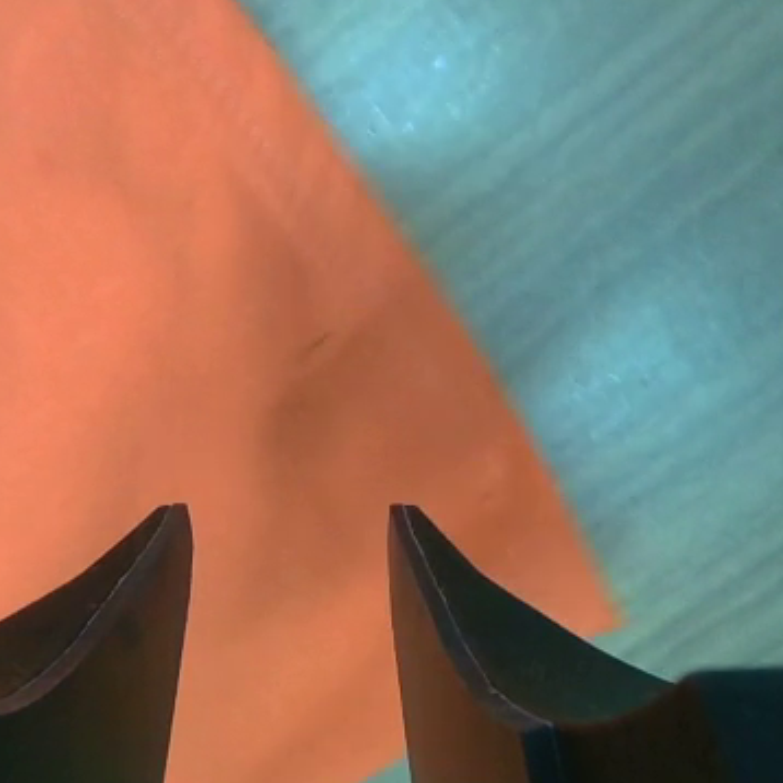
The forward distance from the fingertips along the tool axis to the orange cloth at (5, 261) is 67 mm.
Centering the tool tip on the orange cloth calls for a sideways translation of 63 mm left.
